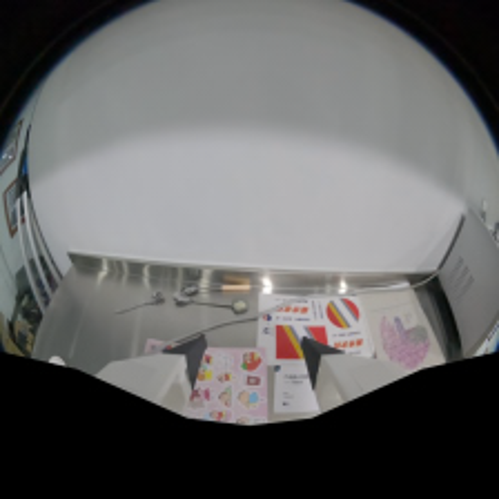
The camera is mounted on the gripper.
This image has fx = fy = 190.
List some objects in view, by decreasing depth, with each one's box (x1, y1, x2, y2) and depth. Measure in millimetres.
red striped sticker sheet: [258, 294, 374, 365], 336 mm
pink sticker sheet: [185, 348, 267, 425], 243 mm
white paper card: [274, 363, 319, 412], 235 mm

